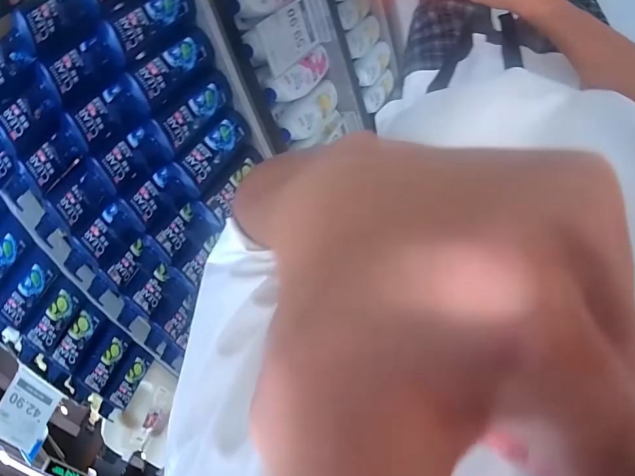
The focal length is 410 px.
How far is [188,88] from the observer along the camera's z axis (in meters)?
0.644

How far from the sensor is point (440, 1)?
593 mm

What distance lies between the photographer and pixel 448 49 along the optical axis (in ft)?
1.767

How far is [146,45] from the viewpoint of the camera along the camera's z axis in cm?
57.3

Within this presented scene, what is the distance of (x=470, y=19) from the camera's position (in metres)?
0.551

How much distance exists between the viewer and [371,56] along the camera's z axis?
1.185 metres

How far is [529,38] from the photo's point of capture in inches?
16.61

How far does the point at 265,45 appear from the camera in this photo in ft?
2.692
